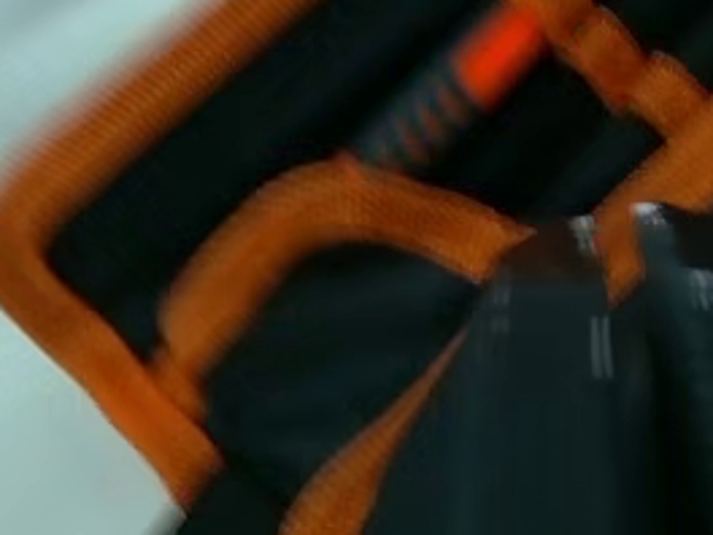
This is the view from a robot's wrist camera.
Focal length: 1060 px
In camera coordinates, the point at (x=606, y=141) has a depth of 168 mm.
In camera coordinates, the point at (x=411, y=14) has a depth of 168 mm.
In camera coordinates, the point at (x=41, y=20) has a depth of 287 mm.
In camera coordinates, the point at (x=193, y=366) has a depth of 171 mm.
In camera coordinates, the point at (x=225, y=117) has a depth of 170 mm.
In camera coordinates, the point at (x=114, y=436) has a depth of 192 mm.
